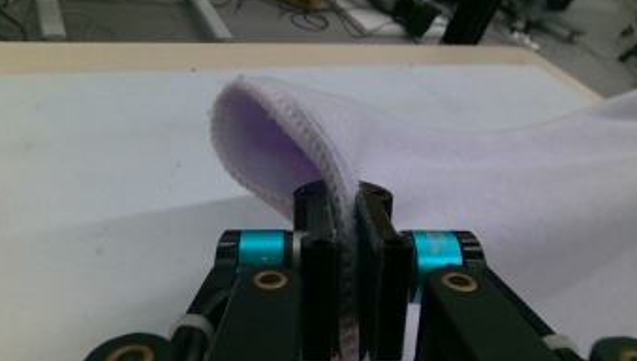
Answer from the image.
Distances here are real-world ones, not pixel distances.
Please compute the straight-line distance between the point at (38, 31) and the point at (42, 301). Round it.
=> 158 cm
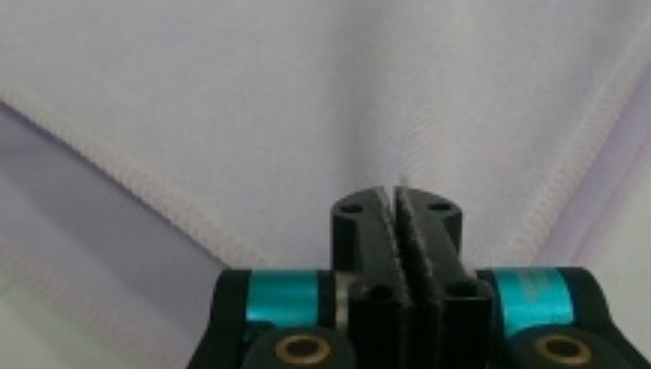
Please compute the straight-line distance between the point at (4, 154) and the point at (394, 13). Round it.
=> 12 cm
